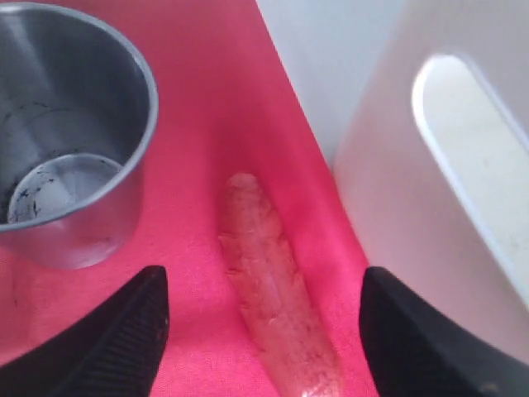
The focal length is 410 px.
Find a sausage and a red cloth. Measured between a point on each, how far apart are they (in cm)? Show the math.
Sausage: at (273, 314), depth ≈ 16.2 cm
Red cloth: at (207, 99), depth ≈ 21.5 cm
Offset across the image ≈ 10.1 cm
Depth offset = 21.5 - 16.2 = 5.3 cm
Straight-line distance = √(offset across the image² + depth offset²) = √(10.1² + 5.3²) = 11.4 cm
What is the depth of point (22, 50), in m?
0.138
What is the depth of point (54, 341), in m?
0.077
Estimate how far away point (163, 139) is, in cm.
20.2
